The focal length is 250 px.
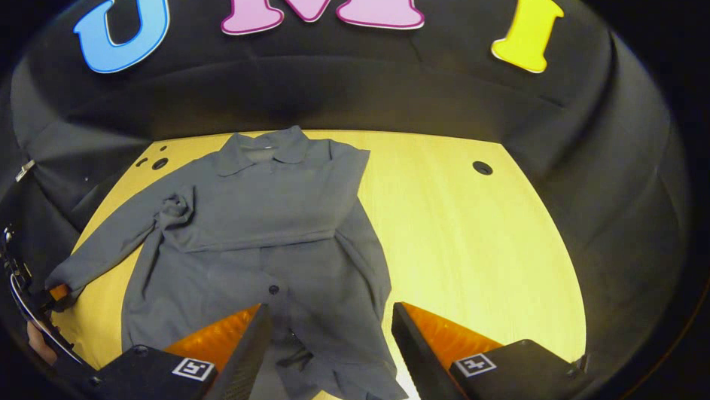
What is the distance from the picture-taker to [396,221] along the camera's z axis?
1.326 feet

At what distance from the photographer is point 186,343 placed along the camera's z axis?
2.88 inches

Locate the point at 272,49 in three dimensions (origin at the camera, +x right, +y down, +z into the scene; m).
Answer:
(-0.143, -0.324, 0.350)

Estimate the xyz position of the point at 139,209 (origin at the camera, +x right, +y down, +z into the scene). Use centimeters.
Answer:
(-46.2, 1.8, 36.7)

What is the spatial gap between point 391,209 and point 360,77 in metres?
0.306

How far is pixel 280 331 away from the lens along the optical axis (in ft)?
0.793

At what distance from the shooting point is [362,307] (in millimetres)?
273

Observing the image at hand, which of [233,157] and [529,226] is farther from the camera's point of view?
[233,157]

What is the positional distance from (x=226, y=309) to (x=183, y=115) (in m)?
0.565

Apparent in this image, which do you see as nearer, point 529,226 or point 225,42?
point 225,42

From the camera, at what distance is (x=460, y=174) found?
506 mm

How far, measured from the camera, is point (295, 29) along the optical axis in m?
0.314

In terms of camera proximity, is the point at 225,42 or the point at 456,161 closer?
the point at 225,42

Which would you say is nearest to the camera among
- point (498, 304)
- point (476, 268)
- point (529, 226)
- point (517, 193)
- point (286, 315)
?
point (286, 315)

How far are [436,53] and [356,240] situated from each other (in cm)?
42.8

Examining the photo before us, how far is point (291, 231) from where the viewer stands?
13.92 inches

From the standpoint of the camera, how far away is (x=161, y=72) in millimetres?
328

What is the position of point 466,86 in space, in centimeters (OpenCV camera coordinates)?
(25.9, -28.7, 44.6)

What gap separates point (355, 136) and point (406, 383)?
1.898 feet

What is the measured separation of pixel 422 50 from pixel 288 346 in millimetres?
584

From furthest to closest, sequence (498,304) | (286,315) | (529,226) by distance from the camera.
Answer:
(529,226) → (498,304) → (286,315)

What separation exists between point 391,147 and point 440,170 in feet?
0.437

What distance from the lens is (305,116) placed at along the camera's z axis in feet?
1.800
